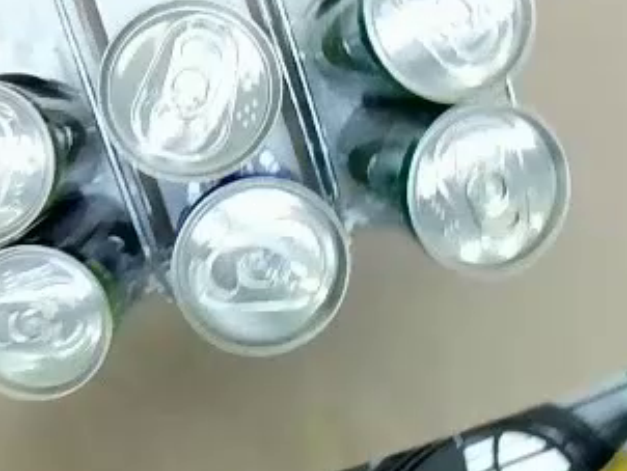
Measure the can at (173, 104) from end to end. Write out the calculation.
Real size: about 5.1 cm
Endpoints: (125, 153), (254, 24)
Size in pixels = sqrt((254 - 125)^2 + (153 - 24)^2) = 182 px
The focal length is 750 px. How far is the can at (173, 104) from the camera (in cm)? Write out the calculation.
Distance from the camera = focal length * real size / size in pixels = 750 * 5.1 / 182 = 21.0 cm
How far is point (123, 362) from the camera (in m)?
0.372
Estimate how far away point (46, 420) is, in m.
0.379
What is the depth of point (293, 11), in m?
0.322
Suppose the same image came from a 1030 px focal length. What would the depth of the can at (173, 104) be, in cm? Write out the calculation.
Distance from the camera = focal length * real size / size in pixels = 1030 * 5.1 / 182 = 28.9 cm
